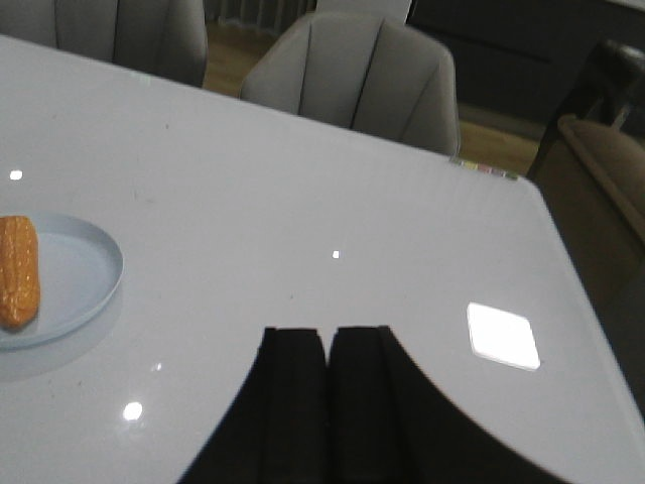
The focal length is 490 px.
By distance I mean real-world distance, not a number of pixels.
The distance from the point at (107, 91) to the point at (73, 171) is 276mm.
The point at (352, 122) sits 1130mm from the camera.
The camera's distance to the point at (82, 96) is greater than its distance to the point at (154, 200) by 189mm.
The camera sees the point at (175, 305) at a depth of 517mm.
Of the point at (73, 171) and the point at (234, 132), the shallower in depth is the point at (73, 171).
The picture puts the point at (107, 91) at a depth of 884mm.
